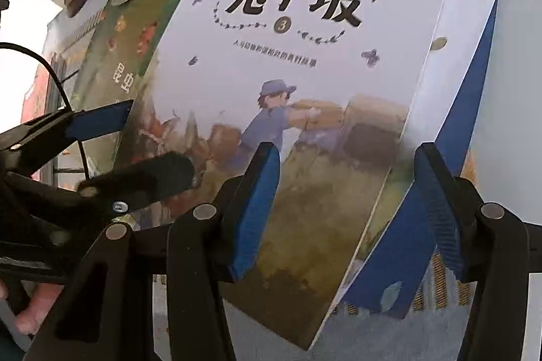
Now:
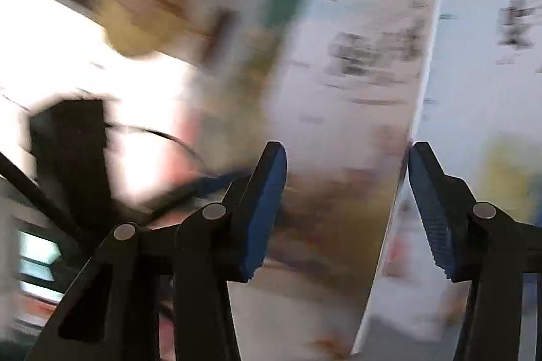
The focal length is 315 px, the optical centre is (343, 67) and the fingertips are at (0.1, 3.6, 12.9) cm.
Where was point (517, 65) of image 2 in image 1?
[409, 40]
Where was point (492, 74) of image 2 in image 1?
[381, 44]
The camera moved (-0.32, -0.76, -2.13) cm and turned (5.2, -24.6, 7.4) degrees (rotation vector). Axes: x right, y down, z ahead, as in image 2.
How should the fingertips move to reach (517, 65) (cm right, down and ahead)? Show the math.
Same point in image 1: (409, 40)
Lens distortion: too large to triangulate
Estimated depth ≈ 14.5 cm
Right of the camera ≈ 9.0 cm
Down from the camera ≈ -0.1 cm
From the fingertips = (right, down, depth) - fingertips = (9.0, -0.1, 14.5) - (0.1, 3.6, 12.9) = (8.9, -3.7, 1.6) cm
Between the fingers? no
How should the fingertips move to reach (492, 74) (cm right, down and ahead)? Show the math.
Same point in image 1: (381, 44)
Lens distortion: too large to triangulate
Estimated depth ≈ 15.3 cm
Right of the camera ≈ 7.9 cm
Down from the camera ≈ 0.3 cm
From the fingertips = (right, down, depth) - fingertips = (7.9, 0.3, 15.3) - (0.1, 3.6, 12.9) = (7.8, -3.3, 2.4) cm
Between the fingers? no
